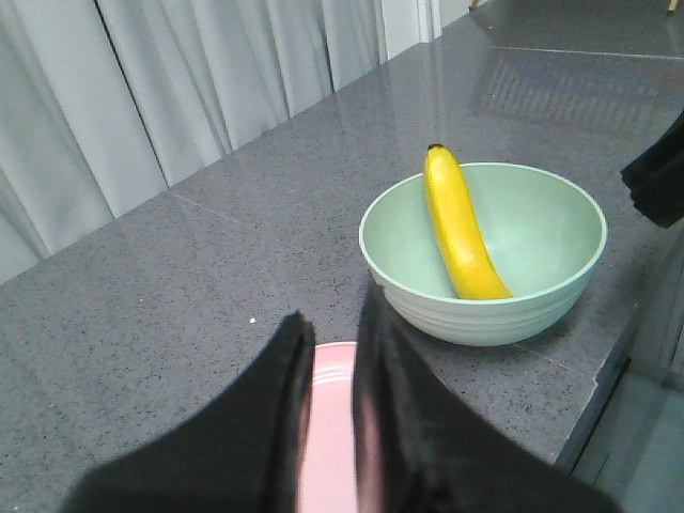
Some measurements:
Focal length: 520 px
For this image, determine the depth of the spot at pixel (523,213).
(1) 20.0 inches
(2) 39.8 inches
1

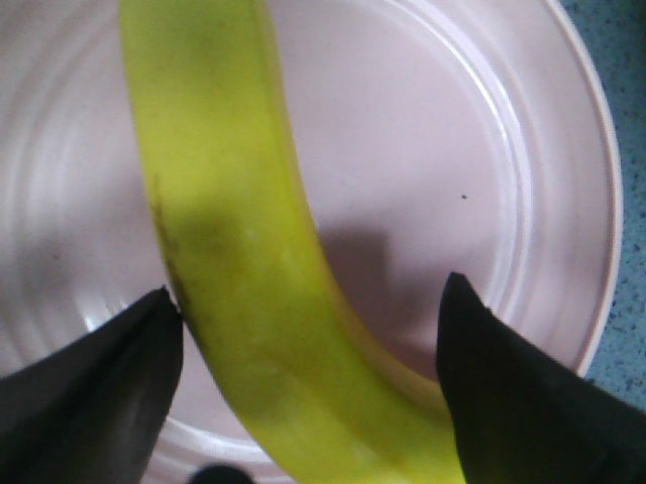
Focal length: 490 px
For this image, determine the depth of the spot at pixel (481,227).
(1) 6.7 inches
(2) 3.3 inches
1

